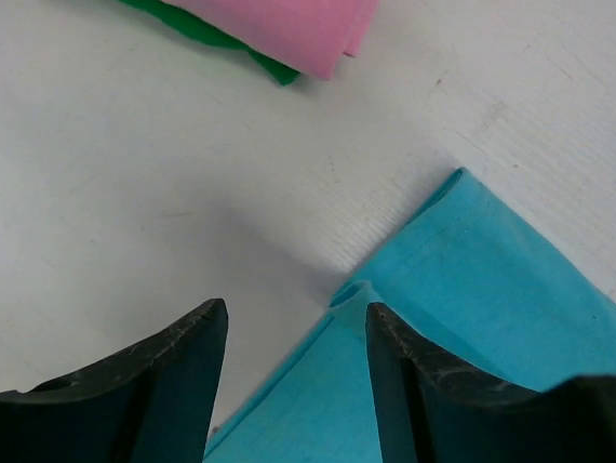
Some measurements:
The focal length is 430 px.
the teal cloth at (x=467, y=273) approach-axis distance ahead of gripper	4.5 centimetres
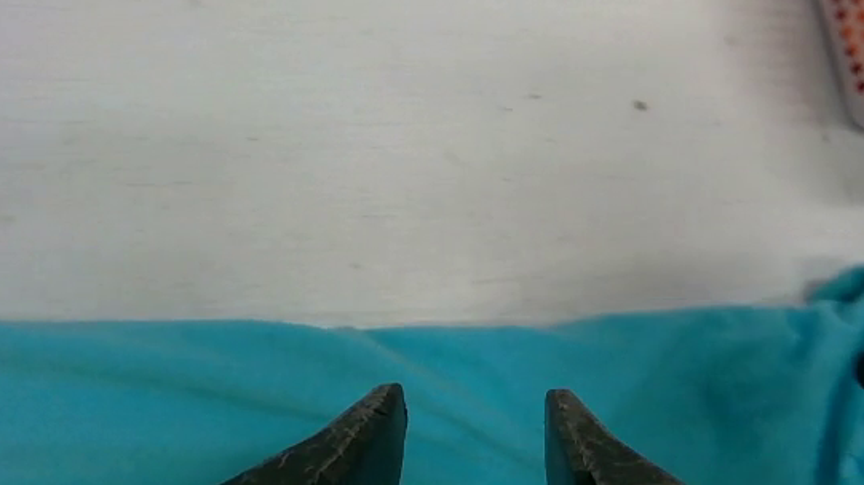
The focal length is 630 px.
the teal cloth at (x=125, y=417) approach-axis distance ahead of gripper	3.2 centimetres
